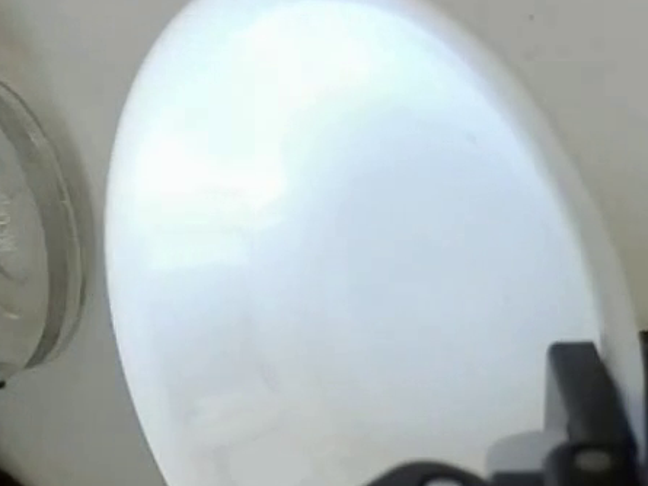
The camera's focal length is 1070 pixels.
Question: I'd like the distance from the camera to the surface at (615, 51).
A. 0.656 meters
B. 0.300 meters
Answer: B. 0.300 meters

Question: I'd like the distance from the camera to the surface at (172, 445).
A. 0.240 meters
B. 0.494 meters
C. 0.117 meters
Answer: A. 0.240 meters

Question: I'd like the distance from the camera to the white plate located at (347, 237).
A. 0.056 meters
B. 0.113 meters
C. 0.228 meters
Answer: C. 0.228 meters

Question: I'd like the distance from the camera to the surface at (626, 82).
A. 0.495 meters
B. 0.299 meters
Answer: B. 0.299 meters

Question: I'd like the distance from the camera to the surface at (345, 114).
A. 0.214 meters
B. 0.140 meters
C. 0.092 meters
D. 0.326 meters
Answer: A. 0.214 meters

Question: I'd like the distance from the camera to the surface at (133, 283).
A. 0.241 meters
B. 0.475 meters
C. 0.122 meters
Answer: A. 0.241 meters

